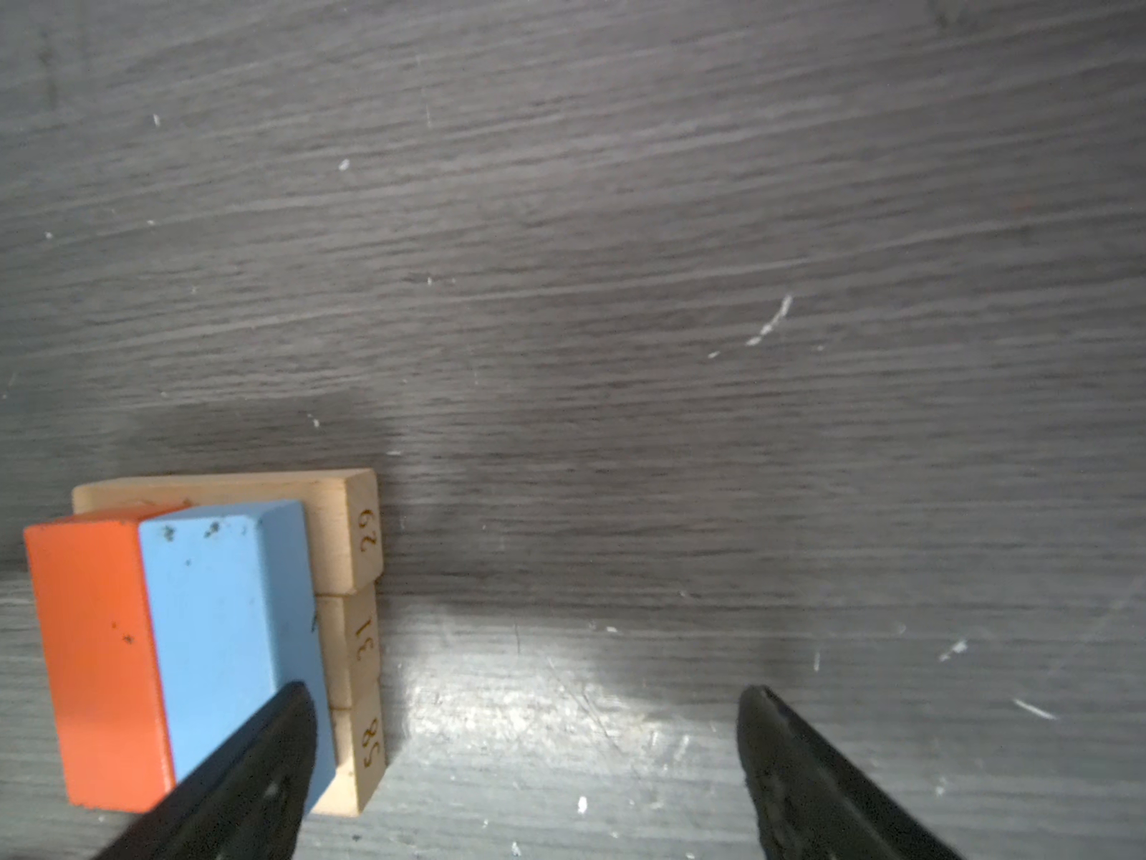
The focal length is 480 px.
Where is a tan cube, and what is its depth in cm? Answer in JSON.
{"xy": [357, 727], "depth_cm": 11.5}
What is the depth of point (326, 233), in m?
0.117
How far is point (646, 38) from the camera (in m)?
0.098
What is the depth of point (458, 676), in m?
0.120
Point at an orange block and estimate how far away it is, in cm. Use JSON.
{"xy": [80, 550], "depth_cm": 10.3}
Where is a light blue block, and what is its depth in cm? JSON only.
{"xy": [228, 577], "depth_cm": 9.7}
